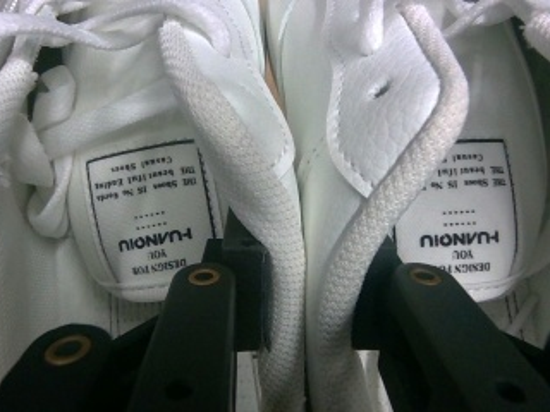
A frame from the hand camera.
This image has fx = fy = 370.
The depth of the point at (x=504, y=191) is 14.8 cm.
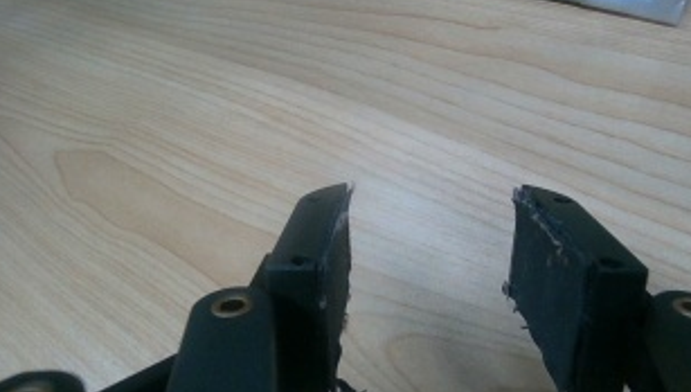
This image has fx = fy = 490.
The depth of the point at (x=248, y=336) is 6.7 cm.
